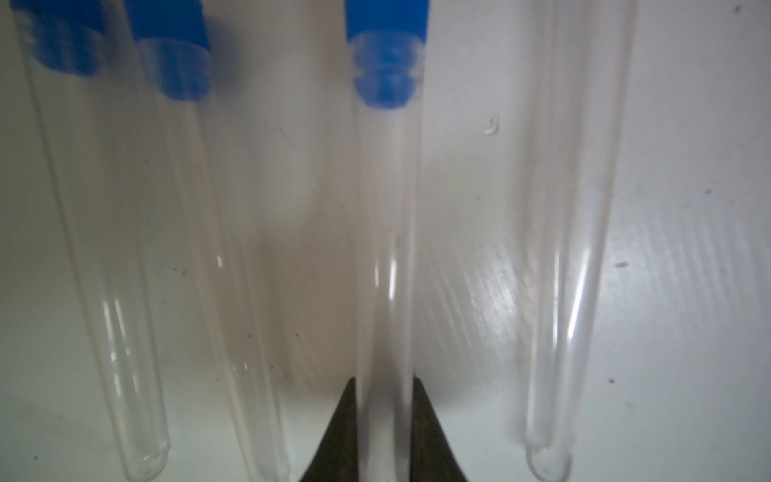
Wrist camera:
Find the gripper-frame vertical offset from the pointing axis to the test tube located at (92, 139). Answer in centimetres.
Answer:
The up/down offset of the test tube located at (92, 139) from the tool axis, in the gripper frame, is 8cm up.
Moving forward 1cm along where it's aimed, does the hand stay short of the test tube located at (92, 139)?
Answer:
yes
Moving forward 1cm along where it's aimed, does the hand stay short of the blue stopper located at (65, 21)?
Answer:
yes
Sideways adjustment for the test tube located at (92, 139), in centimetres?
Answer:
The side-to-side move that centers the gripper on the test tube located at (92, 139) is 9cm left.
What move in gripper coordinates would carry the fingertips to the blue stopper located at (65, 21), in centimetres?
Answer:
Measured from the fingertips in the gripper frame, the blue stopper located at (65, 21) lies 8cm left, 10cm up and 2cm forward.
